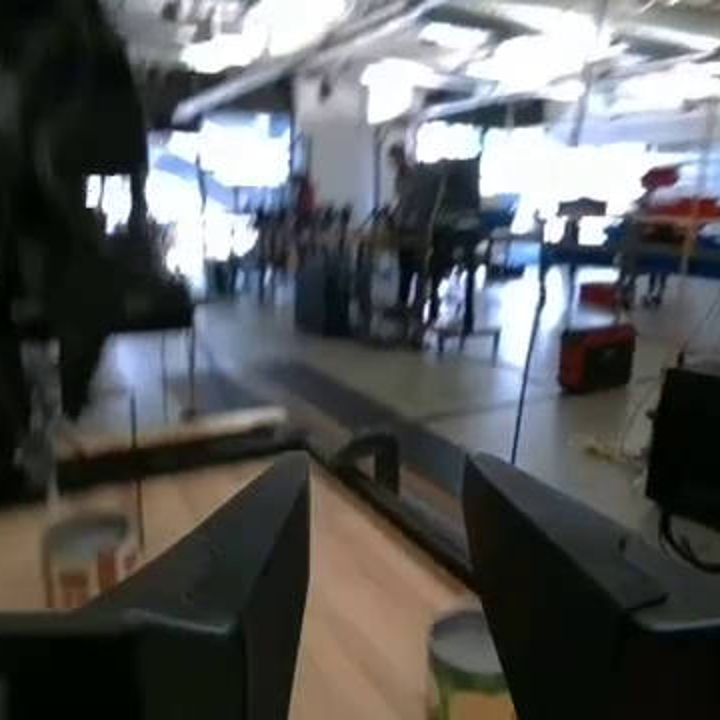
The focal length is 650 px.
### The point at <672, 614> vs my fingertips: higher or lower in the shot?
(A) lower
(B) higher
A

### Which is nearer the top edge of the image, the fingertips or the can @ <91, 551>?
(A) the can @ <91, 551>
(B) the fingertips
B

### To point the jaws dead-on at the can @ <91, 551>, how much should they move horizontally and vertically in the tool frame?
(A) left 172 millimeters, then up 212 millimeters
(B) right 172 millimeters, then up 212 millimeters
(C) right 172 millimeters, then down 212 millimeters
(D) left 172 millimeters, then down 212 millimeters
D

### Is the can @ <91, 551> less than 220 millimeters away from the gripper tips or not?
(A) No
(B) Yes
A

